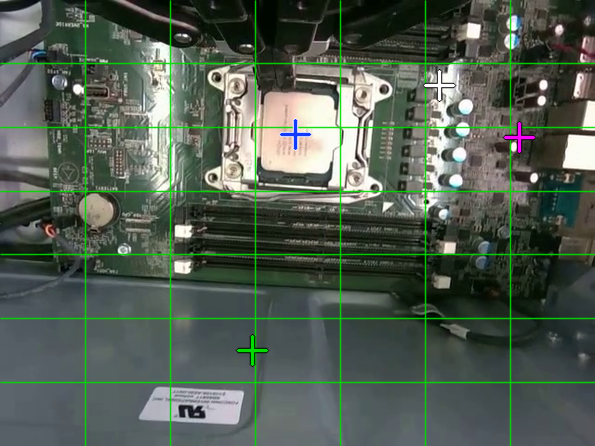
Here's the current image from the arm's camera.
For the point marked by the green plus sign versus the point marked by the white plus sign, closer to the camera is the point marked by the green plus sign.
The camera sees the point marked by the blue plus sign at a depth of 203mm.
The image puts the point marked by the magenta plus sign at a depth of 209mm.
